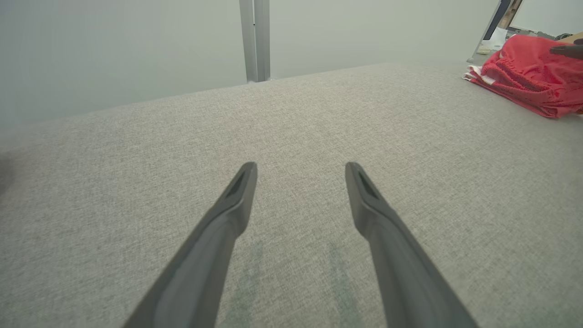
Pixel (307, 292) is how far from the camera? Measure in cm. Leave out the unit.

12.0

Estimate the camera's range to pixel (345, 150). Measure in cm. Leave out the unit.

20.8

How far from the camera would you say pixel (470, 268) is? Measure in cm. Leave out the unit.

13.4

